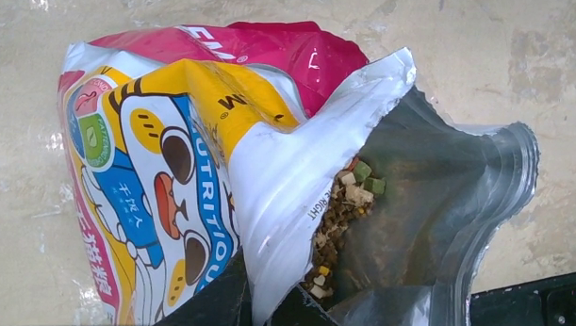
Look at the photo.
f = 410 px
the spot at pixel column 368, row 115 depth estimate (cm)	12.2
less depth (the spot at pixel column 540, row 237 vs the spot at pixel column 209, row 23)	spot at pixel column 209, row 23
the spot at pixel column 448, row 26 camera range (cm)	44.8
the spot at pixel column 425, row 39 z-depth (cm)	44.3
